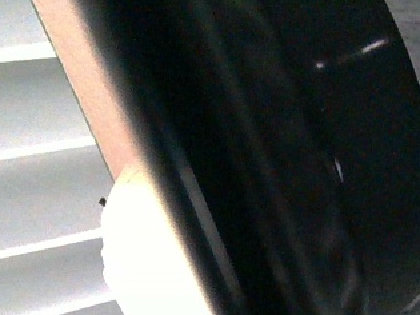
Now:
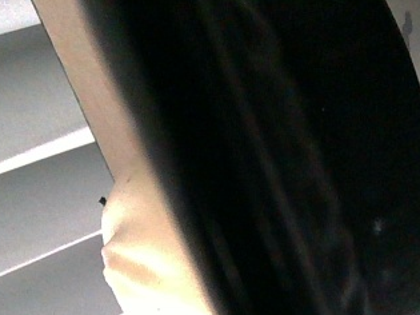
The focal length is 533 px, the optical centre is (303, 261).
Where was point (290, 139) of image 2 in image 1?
on the gripper
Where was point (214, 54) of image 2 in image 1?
on the gripper
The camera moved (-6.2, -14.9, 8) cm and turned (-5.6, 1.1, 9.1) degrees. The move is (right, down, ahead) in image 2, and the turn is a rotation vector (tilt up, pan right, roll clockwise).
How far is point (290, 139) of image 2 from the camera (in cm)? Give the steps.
Match in image 1: it moves with the camera, so can't triangulate
Depth ≈ 5.9 cm
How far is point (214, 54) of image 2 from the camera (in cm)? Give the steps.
Match in image 1: it moves with the camera, so can't triangulate
Depth ≈ 4.8 cm
